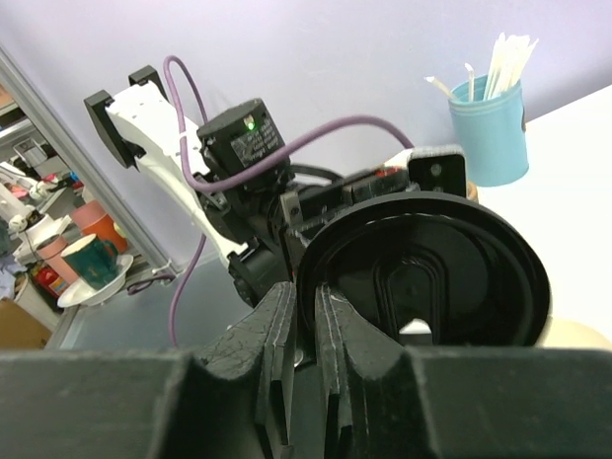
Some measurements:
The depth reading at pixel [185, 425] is 1.3 inches.
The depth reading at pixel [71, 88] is 25.3 inches.
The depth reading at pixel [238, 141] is 11.1 inches.
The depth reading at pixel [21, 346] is 74.2 inches.
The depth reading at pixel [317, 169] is 13.4 inches.
